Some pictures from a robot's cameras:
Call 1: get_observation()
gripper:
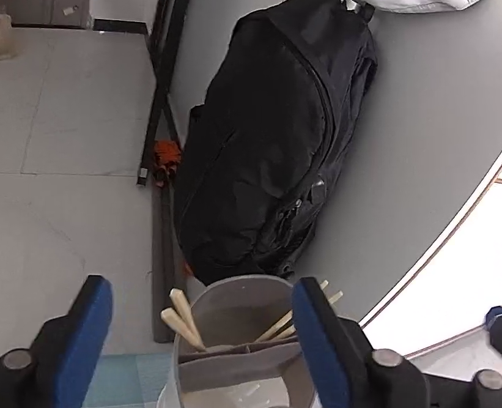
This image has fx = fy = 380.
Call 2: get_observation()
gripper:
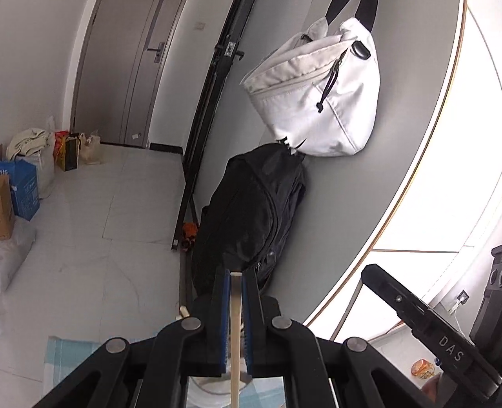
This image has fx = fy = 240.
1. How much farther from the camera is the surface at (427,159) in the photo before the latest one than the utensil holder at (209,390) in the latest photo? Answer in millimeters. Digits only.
142
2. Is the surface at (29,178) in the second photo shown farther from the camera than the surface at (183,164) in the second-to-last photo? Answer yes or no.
yes
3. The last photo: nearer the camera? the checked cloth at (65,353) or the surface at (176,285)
checked cloth at (65,353)
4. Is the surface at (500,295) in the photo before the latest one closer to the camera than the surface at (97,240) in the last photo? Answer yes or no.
yes
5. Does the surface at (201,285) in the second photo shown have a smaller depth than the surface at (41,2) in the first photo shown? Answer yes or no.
yes
